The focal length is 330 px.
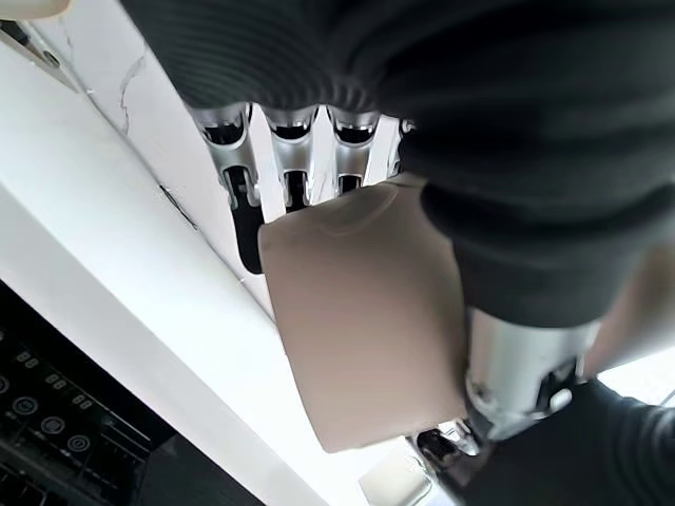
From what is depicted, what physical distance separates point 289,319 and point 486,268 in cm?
5.7

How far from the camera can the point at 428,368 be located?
3.73 inches

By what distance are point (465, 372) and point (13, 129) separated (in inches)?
13.47

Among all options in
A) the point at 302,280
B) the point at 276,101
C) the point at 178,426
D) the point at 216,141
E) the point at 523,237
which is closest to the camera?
the point at 523,237

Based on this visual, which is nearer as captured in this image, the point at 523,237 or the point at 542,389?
the point at 523,237

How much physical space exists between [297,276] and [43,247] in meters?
0.203

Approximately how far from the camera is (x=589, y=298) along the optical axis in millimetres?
62

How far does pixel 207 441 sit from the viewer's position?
274mm

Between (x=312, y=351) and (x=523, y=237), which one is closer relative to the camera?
(x=523, y=237)

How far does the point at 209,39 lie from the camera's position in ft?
0.197

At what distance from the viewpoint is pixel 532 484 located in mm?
115

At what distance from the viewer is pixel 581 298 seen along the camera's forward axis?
62 mm

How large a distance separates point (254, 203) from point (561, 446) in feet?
0.492

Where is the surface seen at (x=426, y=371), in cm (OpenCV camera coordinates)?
(2.4, 2.9, 9.5)

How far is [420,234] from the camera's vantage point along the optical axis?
0.093m

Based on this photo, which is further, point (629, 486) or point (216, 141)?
point (216, 141)

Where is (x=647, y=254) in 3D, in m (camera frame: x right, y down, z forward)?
(0.085, -0.005, 0.092)

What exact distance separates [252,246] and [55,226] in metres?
0.155

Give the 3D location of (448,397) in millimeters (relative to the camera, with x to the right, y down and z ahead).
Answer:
(31, 37, 98)

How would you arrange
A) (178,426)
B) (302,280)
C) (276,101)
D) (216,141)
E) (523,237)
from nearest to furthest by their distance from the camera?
1. (523,237)
2. (276,101)
3. (302,280)
4. (216,141)
5. (178,426)

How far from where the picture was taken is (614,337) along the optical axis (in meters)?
0.098

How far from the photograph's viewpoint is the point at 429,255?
9.3 cm

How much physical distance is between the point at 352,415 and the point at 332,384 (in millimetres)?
12
